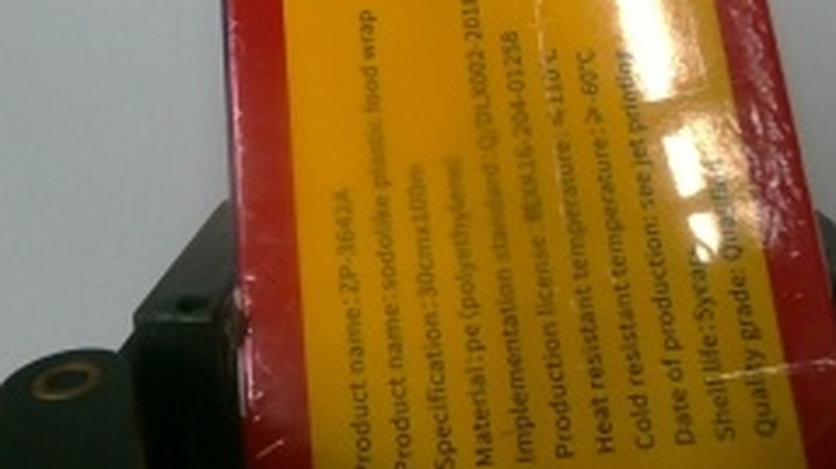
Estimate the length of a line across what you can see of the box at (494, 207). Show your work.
True size ≈ 5.2 cm
Endpoints: (240, 218), (806, 194)
Size in pixels = √((806 - 240)² + (218 - 194)²) = 567 px
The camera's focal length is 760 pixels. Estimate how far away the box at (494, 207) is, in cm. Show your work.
Distance from the camera = focal length × true size / size in pixels = 760 × 5.2 / 567 = 7.0 cm
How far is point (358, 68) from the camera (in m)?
0.072
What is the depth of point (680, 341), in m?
0.066
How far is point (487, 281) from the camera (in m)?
0.067
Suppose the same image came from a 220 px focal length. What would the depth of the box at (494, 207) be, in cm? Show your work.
Distance from the camera = focal length × true size / size in pixels = 220 × 5.2 / 567 = 2.0 cm
